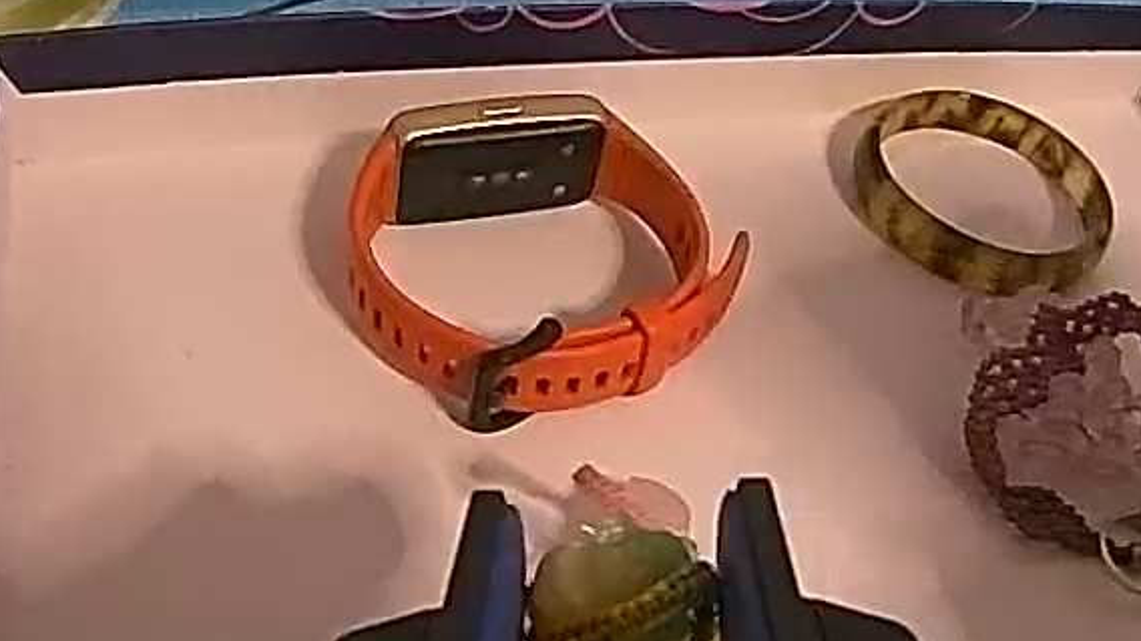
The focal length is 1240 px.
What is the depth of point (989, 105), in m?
0.289
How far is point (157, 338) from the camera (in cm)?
20.6
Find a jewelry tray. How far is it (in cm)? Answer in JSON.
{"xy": [159, 469], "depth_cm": 18.7}
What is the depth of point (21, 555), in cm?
17.0
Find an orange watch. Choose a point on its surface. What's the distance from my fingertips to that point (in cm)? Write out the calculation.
Where the fingertips would meet: pixel (609, 531), depth ≈ 13.1 cm
Orange watch: pixel (551, 151), depth ≈ 23.7 cm
Forward = object depth − fingertip depth = 23.7 − 13.1 = 10.6 cm
Right of the fingertips ≈ -1.1 cm
Down from the fingertips ≈ -4.6 cm
Straight-line distance = √(forward² + right² + down²) = √(10.6² + (-1.1)² + (-4.6)²) = 11.6 cm
